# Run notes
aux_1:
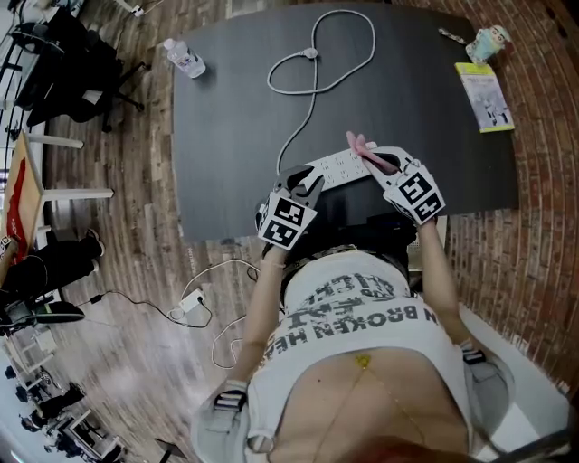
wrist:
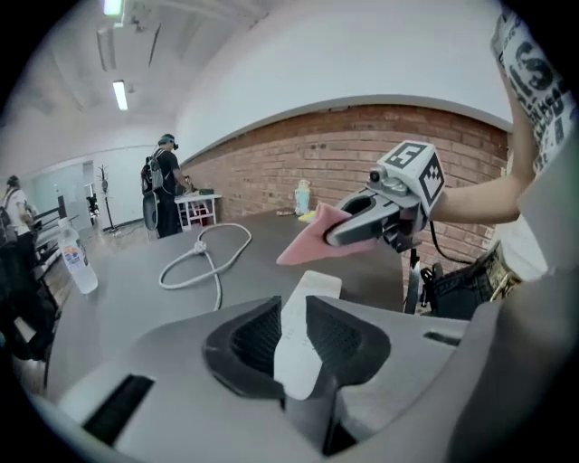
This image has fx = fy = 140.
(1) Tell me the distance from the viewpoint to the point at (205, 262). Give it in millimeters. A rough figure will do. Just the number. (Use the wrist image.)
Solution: 369
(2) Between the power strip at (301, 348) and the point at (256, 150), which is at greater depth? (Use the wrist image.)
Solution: point at (256, 150)
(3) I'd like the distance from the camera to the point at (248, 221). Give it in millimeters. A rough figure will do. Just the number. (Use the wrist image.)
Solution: 730
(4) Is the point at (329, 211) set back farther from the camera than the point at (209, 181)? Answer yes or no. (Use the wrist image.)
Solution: No.
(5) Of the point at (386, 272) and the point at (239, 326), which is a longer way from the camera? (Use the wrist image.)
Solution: point at (386, 272)
